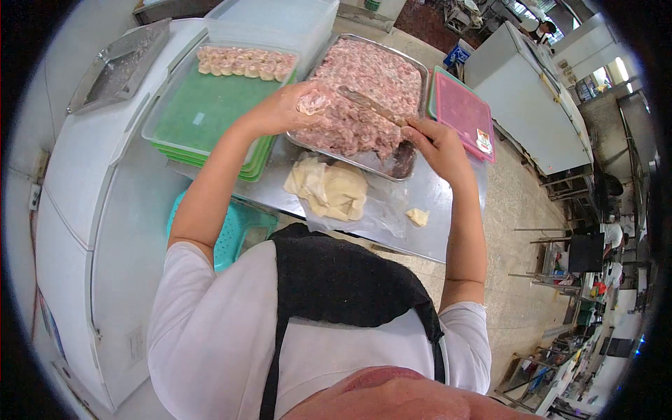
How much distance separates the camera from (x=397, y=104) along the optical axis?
52.1 cm

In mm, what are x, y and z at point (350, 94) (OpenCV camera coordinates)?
(22, -163, 264)

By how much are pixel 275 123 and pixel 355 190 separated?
0.957ft

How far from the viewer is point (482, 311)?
248 mm

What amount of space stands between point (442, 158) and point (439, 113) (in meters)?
0.444

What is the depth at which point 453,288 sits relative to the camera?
1.081 feet

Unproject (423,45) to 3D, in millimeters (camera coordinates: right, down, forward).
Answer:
(1043, -1960, 1790)

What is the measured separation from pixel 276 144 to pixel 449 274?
50.4 cm

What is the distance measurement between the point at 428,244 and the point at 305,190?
0.371 m

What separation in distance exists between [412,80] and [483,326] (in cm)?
66.9

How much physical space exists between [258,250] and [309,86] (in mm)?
233

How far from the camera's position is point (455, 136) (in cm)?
26.0

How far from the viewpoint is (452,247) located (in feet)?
1.102

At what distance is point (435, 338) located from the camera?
0.204 metres

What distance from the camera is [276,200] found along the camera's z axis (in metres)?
0.517

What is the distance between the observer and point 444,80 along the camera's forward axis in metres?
0.632

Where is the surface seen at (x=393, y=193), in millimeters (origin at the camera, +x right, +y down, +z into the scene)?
(156, -49, 558)

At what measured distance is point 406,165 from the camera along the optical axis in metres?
0.525
